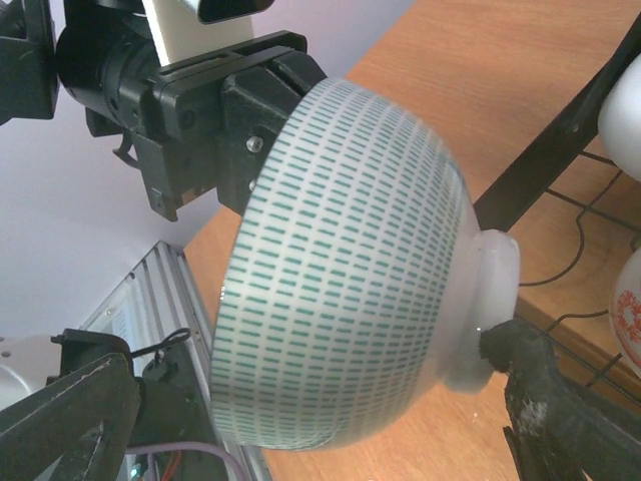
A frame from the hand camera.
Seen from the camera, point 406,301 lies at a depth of 8.3 cm.
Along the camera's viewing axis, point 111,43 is 19.9 cm out.
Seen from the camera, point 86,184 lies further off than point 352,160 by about 46.6 cm.
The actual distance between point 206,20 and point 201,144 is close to 4.9 cm.
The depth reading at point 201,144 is 16.7 cm.
